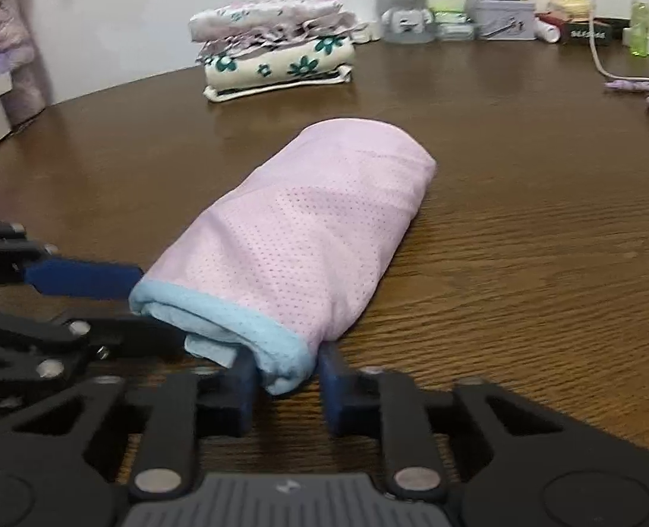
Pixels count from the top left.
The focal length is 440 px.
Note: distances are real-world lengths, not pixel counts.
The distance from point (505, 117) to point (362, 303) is 262 mm.
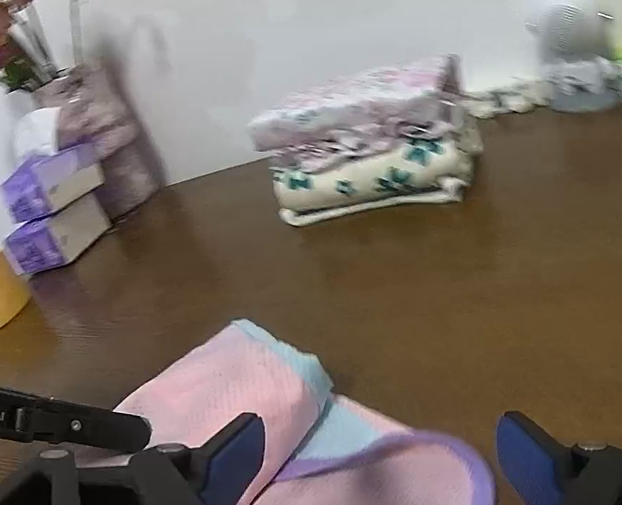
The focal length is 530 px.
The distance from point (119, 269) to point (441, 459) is 474 mm.
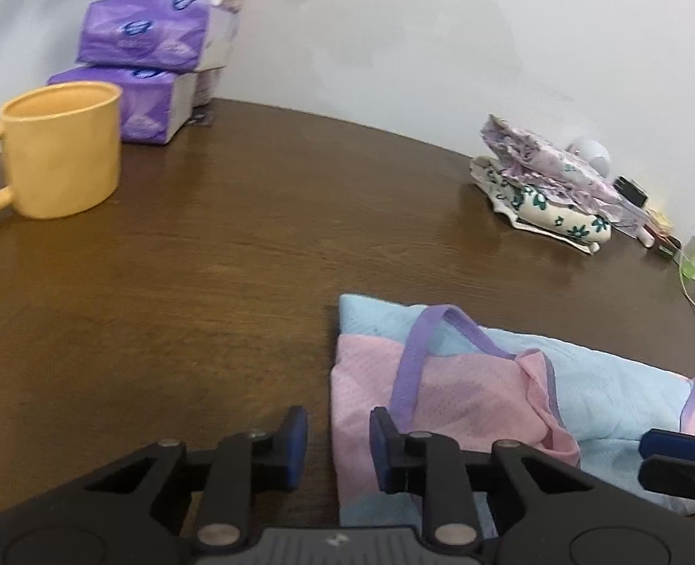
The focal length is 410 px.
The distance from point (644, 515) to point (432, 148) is 604 mm.
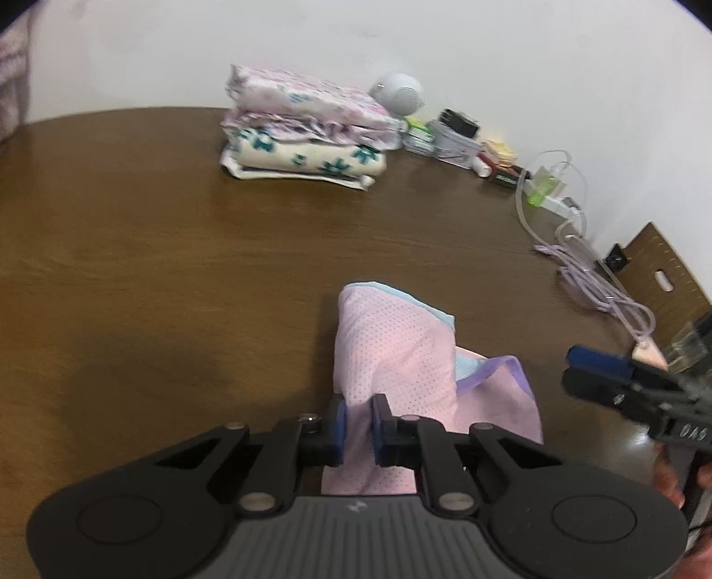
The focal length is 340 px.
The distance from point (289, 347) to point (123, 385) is 106 mm.
